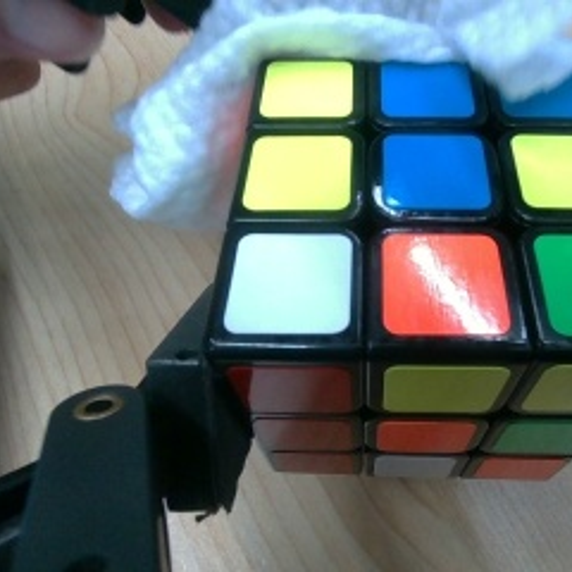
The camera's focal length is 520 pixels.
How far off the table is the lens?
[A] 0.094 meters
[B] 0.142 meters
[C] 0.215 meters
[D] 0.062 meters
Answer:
B
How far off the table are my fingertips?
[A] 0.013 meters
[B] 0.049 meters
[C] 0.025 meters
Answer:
B
